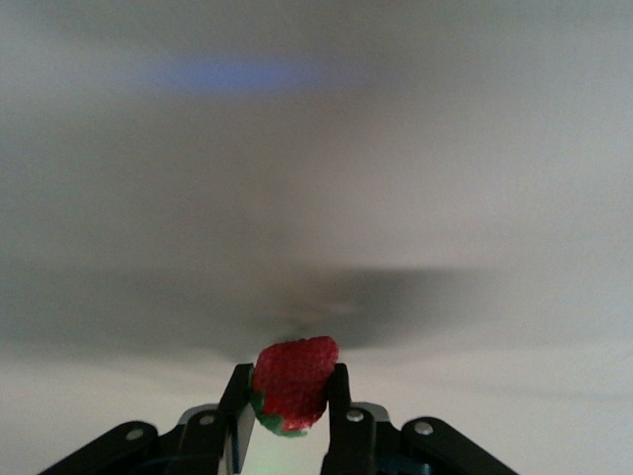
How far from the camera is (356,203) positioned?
0.12 metres

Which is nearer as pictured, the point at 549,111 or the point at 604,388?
the point at 549,111

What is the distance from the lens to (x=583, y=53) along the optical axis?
0.09 metres

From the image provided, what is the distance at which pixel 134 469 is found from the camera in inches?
4.00

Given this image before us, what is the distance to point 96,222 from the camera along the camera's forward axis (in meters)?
0.13

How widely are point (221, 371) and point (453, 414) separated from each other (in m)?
0.12

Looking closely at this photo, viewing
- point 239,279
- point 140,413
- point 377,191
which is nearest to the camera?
point 377,191

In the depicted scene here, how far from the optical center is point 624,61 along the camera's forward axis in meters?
0.10

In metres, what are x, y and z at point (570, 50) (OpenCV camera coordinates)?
(0.061, -0.045, 0.094)

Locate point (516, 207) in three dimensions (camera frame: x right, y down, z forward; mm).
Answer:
(62, -9, 123)

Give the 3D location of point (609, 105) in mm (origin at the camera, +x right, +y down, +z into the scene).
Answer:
(76, -34, 102)

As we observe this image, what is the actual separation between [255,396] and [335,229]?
0.07 m

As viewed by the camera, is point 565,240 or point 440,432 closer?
point 440,432

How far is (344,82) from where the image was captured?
101 mm

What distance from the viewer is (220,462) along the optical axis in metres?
0.09

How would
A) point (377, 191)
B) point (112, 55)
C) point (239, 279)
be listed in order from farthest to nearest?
point (239, 279), point (377, 191), point (112, 55)

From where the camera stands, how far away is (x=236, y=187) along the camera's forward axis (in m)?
0.12

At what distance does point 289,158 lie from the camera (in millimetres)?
116

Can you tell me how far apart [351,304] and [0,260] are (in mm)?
135

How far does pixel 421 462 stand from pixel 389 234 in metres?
0.07

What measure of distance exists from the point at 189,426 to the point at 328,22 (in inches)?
4.49

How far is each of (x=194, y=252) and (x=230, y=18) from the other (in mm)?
79

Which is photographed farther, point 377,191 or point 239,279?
point 239,279
